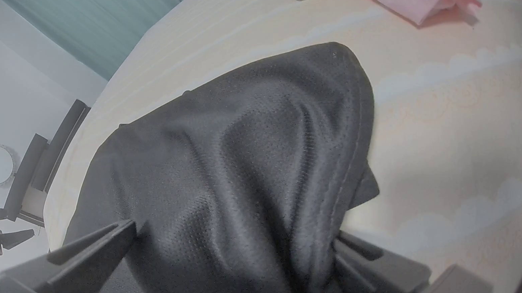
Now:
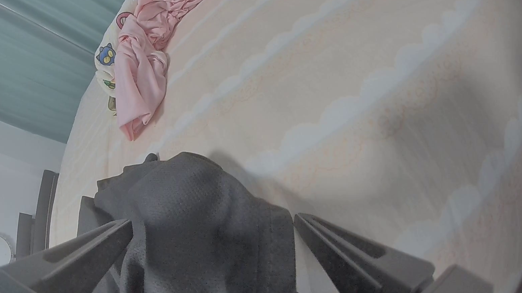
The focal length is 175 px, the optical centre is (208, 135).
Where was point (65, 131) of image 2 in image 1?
[112, 68]
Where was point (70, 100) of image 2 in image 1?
[130, 37]
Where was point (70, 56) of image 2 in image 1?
out of view
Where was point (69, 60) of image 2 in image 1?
out of view
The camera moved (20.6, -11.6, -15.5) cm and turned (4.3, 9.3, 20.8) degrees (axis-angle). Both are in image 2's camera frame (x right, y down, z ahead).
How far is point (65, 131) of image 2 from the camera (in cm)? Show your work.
Match in image 1: (112, 68)
Lens distortion: too large to triangulate
Depth: about 198.1 cm
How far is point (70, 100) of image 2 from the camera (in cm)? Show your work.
Match in image 1: (130, 37)
Lens distortion: too large to triangulate
Depth: about 165.0 cm
